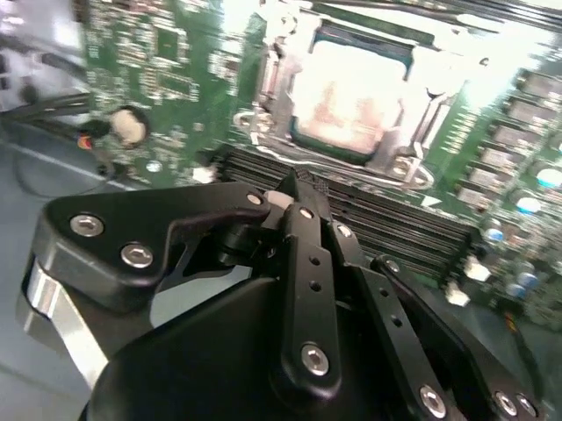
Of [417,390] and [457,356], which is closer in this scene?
[417,390]

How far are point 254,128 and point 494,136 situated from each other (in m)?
0.108

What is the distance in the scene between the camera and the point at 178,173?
0.211m

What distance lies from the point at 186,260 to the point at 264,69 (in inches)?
3.95

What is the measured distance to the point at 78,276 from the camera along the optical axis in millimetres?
66

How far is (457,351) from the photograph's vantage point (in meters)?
0.090

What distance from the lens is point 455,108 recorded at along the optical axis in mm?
148

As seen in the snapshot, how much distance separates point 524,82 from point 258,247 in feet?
0.402

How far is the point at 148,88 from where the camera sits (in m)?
0.186

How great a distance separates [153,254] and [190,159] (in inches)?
5.50

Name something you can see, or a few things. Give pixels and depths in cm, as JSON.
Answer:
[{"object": "cpu", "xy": [351, 97], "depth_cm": 15.1}]

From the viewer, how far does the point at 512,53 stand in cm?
13.2

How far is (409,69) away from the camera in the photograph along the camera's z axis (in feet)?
0.459

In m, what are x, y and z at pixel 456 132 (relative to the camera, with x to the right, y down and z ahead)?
(0.078, -0.034, 0.153)

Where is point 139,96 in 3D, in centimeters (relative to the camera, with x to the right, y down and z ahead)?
(-7.7, -6.2, 19.1)

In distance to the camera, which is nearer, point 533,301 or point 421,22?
point 421,22

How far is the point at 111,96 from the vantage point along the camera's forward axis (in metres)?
0.196

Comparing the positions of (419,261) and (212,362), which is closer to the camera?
(212,362)
